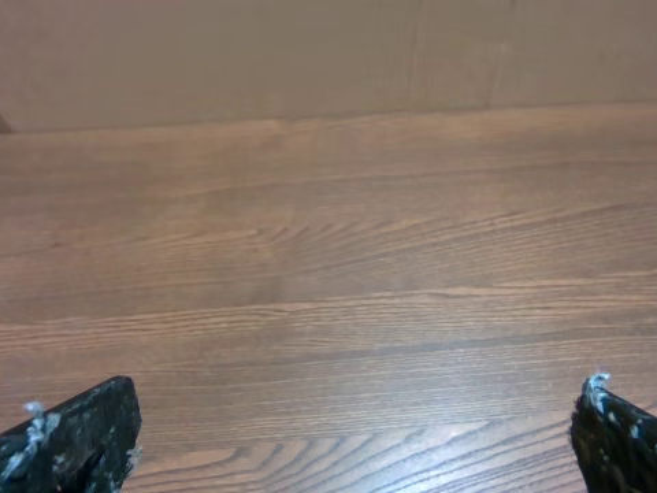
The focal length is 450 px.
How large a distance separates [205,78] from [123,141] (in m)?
0.17

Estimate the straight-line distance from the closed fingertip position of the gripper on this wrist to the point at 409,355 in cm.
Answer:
41.2

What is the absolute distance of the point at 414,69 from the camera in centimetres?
72.1

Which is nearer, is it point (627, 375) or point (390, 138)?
point (627, 375)

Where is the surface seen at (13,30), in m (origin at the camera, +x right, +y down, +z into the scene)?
(-0.444, -0.305, 0.660)

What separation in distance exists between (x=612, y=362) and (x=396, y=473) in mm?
271

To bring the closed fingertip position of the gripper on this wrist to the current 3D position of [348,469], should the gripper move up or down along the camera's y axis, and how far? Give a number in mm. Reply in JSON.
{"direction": "down", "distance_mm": 177}

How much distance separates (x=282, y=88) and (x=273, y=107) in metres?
0.04

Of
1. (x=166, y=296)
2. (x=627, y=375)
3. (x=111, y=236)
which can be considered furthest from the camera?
(x=111, y=236)

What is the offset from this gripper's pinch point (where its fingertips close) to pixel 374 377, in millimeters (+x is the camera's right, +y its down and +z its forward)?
(43, 106, 381)

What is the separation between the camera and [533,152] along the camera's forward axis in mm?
696

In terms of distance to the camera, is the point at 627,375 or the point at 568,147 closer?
the point at 627,375

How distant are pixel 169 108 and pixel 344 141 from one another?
0.30 metres

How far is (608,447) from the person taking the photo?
78 millimetres

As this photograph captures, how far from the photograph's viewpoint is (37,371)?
1.642ft

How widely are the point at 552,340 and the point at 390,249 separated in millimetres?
223

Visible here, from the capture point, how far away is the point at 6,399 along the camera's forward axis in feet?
1.59

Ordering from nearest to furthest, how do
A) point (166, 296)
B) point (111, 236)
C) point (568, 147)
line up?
point (166, 296) < point (111, 236) < point (568, 147)

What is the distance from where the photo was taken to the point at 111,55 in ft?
2.26

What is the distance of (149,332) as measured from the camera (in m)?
0.53

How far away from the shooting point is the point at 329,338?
0.51m

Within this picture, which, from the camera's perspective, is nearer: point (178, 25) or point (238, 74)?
point (178, 25)

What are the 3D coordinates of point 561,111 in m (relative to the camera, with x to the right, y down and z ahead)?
(0.419, -0.242, 0.766)

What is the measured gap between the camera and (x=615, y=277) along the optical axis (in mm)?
539

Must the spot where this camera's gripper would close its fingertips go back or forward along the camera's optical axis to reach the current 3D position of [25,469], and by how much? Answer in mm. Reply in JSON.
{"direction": "back", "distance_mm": 28}

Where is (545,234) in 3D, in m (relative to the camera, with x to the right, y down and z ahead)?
(0.298, -0.016, 0.589)

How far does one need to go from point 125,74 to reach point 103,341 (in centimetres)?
42.5
